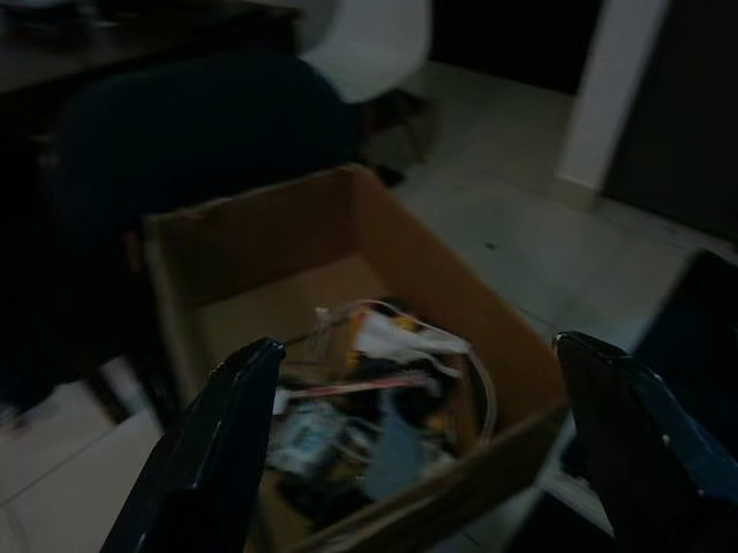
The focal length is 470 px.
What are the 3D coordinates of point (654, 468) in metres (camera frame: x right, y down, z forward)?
(0.042, 0.030, 0.072)

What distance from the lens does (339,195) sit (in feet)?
2.36

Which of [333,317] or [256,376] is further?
[333,317]

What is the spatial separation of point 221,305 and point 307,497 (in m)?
0.34

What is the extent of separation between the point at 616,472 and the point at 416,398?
1.514ft

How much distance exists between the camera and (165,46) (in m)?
0.78

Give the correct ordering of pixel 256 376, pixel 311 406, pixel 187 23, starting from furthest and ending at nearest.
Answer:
pixel 187 23
pixel 311 406
pixel 256 376

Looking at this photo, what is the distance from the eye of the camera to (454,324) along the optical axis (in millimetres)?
587

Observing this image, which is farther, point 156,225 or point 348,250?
point 348,250

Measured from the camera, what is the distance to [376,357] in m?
0.58

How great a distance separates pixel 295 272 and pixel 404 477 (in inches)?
15.75

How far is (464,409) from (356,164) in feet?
1.26

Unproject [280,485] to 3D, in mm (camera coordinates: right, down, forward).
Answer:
(-101, 225, 504)

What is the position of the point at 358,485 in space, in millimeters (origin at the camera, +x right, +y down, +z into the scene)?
(-18, 216, 484)

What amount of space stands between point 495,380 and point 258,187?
0.41 m

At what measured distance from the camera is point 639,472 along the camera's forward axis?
0.08 meters

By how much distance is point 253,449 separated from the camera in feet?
0.28

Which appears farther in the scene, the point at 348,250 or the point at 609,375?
the point at 348,250

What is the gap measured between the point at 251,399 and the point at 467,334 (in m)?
0.50

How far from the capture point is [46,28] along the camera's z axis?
0.88 m

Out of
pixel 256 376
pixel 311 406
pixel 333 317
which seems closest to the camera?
pixel 256 376

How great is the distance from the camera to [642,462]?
0.07 m

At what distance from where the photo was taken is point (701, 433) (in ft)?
0.23
